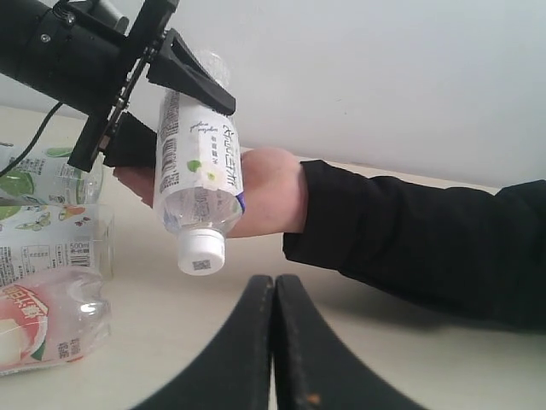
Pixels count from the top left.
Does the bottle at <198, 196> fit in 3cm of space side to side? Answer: no
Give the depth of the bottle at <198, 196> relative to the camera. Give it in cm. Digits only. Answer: 25
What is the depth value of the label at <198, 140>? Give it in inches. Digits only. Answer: 11
